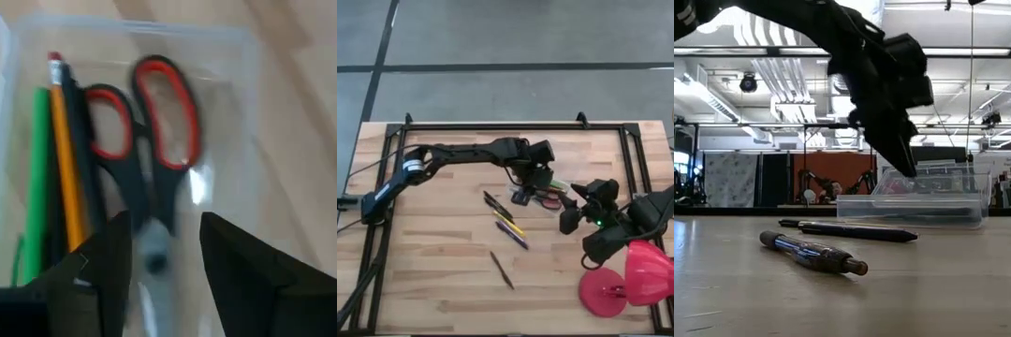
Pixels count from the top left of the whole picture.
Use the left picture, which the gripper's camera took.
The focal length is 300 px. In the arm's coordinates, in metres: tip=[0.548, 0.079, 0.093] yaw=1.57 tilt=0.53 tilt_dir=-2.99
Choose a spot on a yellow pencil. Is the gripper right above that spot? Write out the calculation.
Yellow pencil: at (65, 160)
Where the gripper would land: (168, 225)
Gap right in the image ≈ -0.056 m
Gap up in the image ≈ 0.035 m
Image right, in the arm's axes = (cos(yaw), sin(yaw)) = (cos(1.57), sin(1.57)) = (0.001, 1.000)
Image up, in the arm's axes = (-sin(yaw), cos(yaw)) = (-1.000, 0.001)
Move = gap right × image right + gap up × image up = -0.056 × (0.001, 1.000) + 0.035 × (-1.000, 0.001) = (-0.035, -0.056) m
Target = tip + move = (0.548, 0.079) + (-0.035, -0.056) = (0.513, 0.023) m
Distance to move = √((-0.035)² + (-0.056)²) = 0.066 m
Lined up (within 0.02 m)? 0.066 ≥ 0.02, so no
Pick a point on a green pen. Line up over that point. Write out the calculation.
Green pen: at (36, 178)
Where the gripper would land: (168, 225)
Gap right in the image ≈ -0.073 m
Gap up in the image ≈ 0.026 m
Image right, in the arm's axes = (cos(yaw), sin(yaw)) = (cos(1.57), sin(1.57)) = (0.001, 1.000)
Image up, in the arm's axes = (-sin(yaw), cos(yaw)) = (-1.000, 0.001)
Move = gap right × image right + gap up × image up = -0.073 × (0.001, 1.000) + 0.026 × (-1.000, 0.001) = (-0.026, -0.073) m
Target = tip + move = (0.548, 0.079) + (-0.026, -0.073) = (0.522, 0.006) m
Distance to move = √((-0.026)² + (-0.073)²) = 0.077 m
Lined up before the move (within 0.02 m)? 0.077 ≥ 0.02, so no
